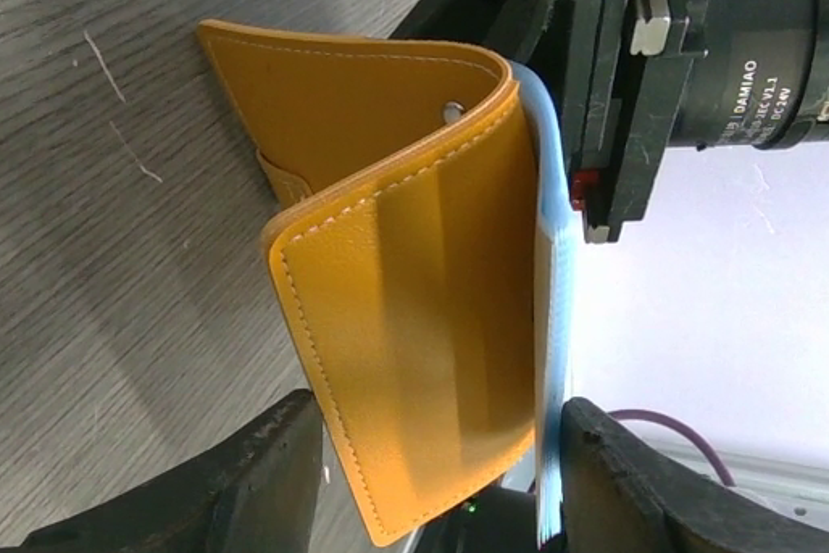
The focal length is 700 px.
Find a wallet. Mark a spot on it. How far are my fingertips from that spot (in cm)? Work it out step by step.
Where the fingertips would meet: pixel (436, 404), depth ≈ 14.9 cm
Wallet: pixel (384, 121), depth ≈ 16.2 cm
Forward = object depth - fingertip depth = 16.2 - 14.9 = 1.3 cm
Right of the fingertips ≈ -1.2 cm
Down from the fingertips ≈ -6.4 cm
Distance = √(forward² + right² + down²) = √(1.3² + (-1.2)² + (-6.4)²) = 6.6 cm
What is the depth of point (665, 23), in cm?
13.4
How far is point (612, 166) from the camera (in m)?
0.183
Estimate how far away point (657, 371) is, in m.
0.698
